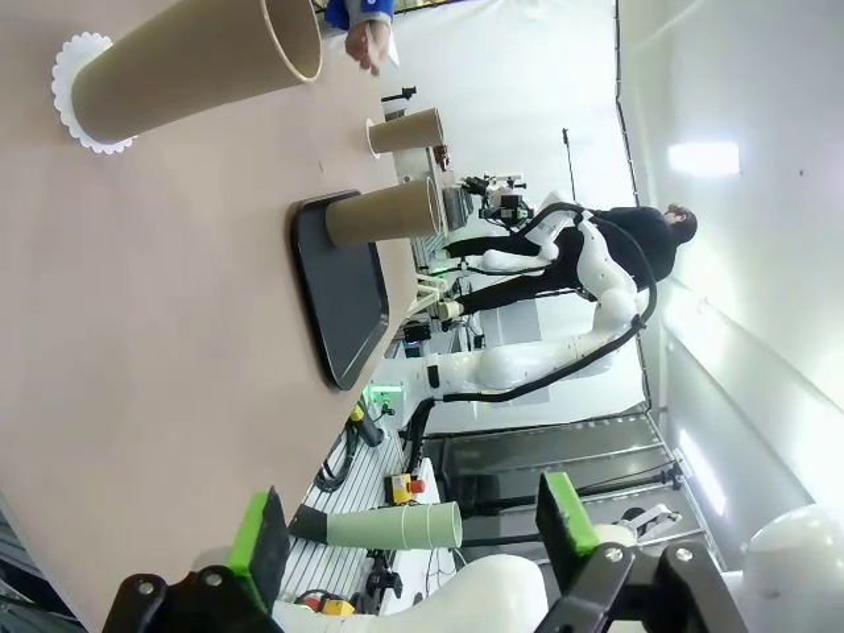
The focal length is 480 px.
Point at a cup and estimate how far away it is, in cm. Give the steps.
Pixel: (397, 211)
Opposite edges: (377, 192), (387, 239)
Apparent size = sqrt((387 - 377)**2 + (239 - 192)**2) = 48 px
Real size ~ 6.9 cm
Distance from the camera = focal length * real size / apparent size = 480 * 6.9 / 48 = 69.0 cm
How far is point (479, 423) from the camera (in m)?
3.63
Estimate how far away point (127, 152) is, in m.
0.29
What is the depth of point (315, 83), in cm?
73.3
